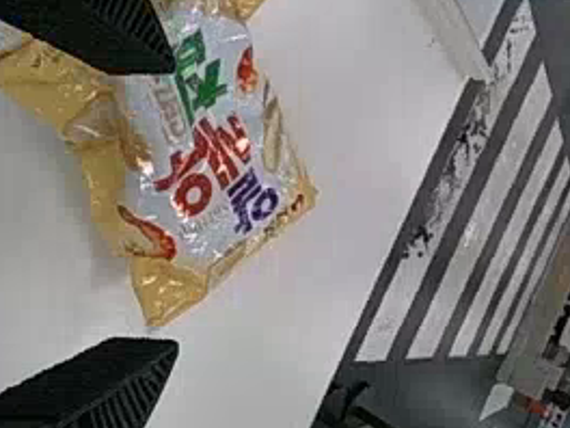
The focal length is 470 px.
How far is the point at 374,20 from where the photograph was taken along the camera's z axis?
485 mm

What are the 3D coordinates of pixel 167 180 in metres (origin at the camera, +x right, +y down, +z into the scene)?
(-0.069, -0.020, 0.291)

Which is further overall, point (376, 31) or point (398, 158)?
point (398, 158)

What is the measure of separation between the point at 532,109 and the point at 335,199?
3.25 meters

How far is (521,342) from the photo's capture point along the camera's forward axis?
19.612ft

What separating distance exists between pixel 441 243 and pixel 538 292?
3.99 m

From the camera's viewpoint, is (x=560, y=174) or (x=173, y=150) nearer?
(x=173, y=150)

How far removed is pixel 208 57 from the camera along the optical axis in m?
0.29

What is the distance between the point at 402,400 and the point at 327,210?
3257 mm

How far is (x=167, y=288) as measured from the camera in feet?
1.17

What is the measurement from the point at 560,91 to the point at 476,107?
1.60 m

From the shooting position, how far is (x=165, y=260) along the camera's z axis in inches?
13.07

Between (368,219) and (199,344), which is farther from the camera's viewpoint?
(368,219)

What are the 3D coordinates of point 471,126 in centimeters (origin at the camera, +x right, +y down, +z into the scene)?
(105.7, -49.6, 253.5)

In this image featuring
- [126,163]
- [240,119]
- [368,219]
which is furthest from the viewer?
[368,219]

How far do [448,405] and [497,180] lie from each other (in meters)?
2.45

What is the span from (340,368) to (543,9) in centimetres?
247.1

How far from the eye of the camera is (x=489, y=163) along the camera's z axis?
2943 millimetres

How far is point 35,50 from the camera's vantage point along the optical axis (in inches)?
9.36

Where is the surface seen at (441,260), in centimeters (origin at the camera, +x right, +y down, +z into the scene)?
(101.3, 30.2, 294.1)

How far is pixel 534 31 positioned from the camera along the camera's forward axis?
8.857 ft

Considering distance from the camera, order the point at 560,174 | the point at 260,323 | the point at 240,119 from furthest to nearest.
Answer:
the point at 560,174 → the point at 260,323 → the point at 240,119

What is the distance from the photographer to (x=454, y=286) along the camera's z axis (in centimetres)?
331.1
